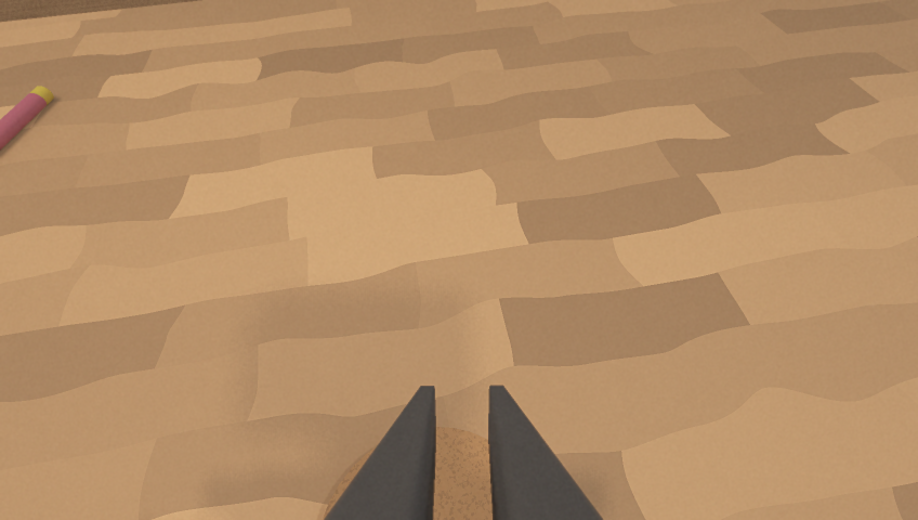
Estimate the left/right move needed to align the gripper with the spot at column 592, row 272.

7.6 cm to the right

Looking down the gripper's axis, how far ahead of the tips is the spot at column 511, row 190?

22.4 cm

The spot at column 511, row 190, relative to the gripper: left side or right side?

right

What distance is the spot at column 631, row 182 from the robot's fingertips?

25.5 cm

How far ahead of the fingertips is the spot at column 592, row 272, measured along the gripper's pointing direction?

16.3 cm

